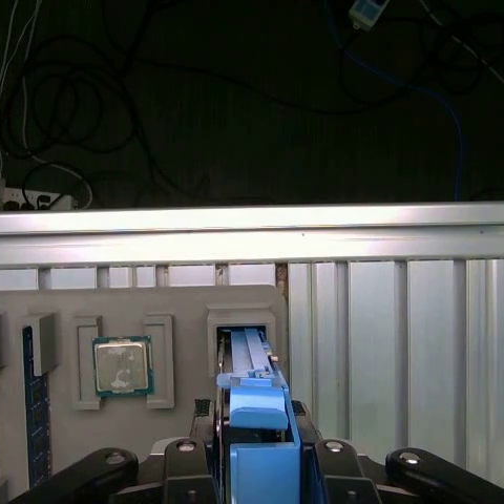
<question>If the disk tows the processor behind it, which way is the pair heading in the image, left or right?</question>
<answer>right</answer>
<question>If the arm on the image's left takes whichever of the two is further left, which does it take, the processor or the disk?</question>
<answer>the processor</answer>
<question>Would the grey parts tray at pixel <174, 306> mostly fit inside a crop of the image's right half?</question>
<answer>no</answer>
